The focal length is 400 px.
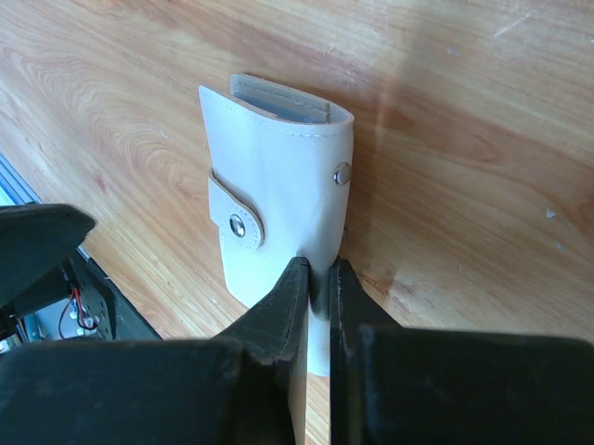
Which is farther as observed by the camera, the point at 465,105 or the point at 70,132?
the point at 70,132

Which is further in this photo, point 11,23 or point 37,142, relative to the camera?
point 37,142

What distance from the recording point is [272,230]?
15.1cm

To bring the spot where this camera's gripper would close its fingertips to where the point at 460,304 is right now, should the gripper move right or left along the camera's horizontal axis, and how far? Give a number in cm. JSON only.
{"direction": "right", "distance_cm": 5.2}

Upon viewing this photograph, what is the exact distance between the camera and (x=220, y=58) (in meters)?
0.169

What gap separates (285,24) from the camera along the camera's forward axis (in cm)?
13.8

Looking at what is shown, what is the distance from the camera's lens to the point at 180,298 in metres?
0.290

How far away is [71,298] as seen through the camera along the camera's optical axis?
1.474 ft

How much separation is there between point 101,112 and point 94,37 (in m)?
0.049

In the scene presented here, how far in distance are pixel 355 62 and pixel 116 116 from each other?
0.189 m

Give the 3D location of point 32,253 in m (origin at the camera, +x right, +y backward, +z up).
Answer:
(-0.085, -0.132, -0.010)

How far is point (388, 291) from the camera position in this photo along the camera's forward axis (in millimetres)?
148

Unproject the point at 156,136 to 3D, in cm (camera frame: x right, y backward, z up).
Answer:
(-8.0, -23.1, 4.9)

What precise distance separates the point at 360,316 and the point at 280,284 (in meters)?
0.031

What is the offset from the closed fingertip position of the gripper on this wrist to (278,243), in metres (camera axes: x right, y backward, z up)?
(-0.009, -0.002, 0.009)

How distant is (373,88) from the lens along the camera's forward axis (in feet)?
0.404

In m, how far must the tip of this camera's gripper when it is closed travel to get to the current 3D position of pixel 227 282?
0.063

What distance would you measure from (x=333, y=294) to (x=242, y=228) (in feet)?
0.222

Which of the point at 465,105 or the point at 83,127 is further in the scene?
the point at 83,127

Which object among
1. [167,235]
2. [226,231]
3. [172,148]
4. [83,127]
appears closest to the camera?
[226,231]

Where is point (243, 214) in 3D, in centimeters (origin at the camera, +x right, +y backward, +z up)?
(-2.1, -15.7, 0.3)

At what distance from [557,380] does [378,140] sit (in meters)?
0.106

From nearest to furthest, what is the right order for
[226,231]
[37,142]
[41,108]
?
[226,231], [41,108], [37,142]

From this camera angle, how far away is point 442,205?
0.396ft

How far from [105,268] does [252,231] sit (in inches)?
11.38

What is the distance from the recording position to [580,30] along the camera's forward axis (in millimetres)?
82

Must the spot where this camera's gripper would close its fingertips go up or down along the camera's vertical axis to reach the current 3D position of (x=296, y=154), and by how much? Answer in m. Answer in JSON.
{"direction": "up", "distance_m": 0.038}
